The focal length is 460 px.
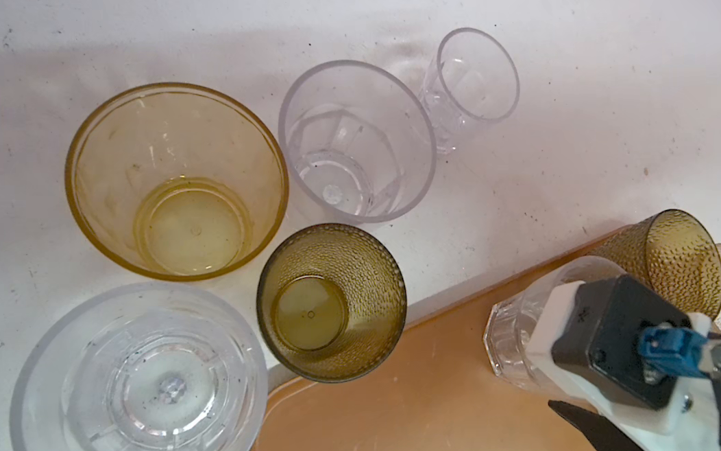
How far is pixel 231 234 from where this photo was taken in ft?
0.983

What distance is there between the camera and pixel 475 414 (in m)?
0.311

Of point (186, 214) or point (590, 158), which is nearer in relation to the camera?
point (186, 214)

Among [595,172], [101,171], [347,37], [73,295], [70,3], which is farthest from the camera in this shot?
[595,172]

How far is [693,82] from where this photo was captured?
0.477 metres

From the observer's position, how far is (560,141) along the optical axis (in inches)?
15.66

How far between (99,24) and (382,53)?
180 mm

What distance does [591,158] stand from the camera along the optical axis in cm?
40.3

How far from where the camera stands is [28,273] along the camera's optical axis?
0.898ft

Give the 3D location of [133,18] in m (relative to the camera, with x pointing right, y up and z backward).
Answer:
(-0.134, 0.119, -0.323)

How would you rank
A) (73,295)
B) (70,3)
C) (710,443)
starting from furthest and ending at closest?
(70,3) → (73,295) → (710,443)

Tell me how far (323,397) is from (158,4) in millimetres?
254

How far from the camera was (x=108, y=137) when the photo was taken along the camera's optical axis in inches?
8.78

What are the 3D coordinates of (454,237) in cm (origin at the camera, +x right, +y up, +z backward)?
(7.4, -0.9, -34.4)

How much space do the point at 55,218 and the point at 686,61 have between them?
23.58 inches

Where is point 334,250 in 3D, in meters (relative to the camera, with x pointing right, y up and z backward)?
(-0.011, -0.014, -0.262)

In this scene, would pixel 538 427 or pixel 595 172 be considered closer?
pixel 538 427

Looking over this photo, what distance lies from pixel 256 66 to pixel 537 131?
0.233m

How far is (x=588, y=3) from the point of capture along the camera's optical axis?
1.489 feet

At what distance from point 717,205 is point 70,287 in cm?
56.4

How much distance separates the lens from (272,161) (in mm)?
235

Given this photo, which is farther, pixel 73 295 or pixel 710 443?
pixel 73 295

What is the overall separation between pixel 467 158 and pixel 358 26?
12.6 cm
